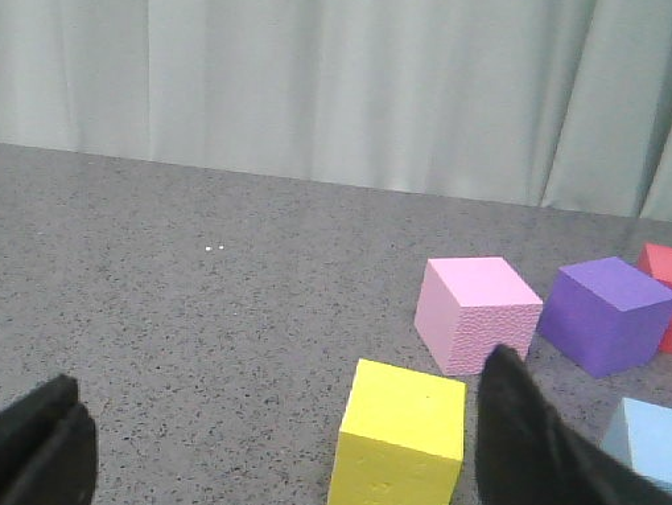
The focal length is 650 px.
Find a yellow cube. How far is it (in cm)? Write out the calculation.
Position in the image: (400, 435)
Edge pixels: (339, 435), (460, 465)
Apparent span = sqrt((460 - 339)**2 + (465 - 435)**2) = 125 px
Real span ~ 5.8 cm
Depth = focal length * real span / apparent span = 650 * 5.8 / 125 = 30.2 cm
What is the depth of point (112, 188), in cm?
66.8
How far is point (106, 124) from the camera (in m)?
0.725
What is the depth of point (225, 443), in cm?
38.5
